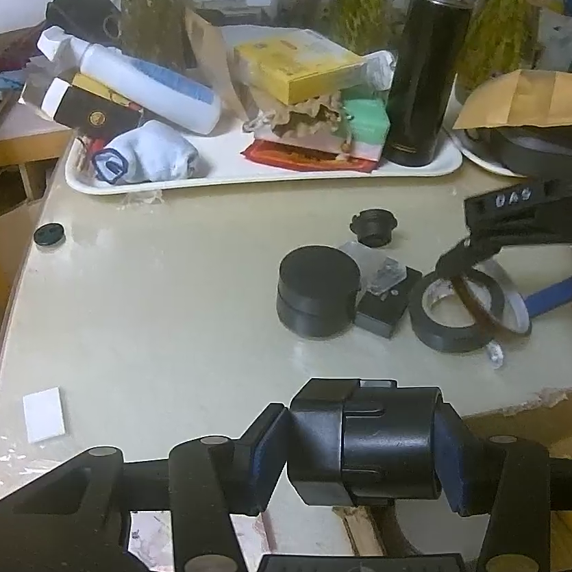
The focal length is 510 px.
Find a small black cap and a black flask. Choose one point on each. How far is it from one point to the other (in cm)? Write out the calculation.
Small black cap: at (373, 225), depth ≈ 42.2 cm
Black flask: at (427, 55), depth ≈ 46.4 cm
Difference in the image plane ≈ 19.0 cm
Depth difference = 46.4 - 42.2 = 4.2 cm
Distance = √(difference in the image plane² + depth difference²) = √(19.0² + 4.2²) = 19.5 cm
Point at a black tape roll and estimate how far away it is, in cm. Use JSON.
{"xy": [449, 318], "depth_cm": 39.4}
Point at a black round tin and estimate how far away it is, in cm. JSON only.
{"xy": [316, 288], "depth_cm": 34.3}
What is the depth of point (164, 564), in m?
0.236
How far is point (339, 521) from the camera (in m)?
0.274
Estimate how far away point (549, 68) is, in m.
0.716
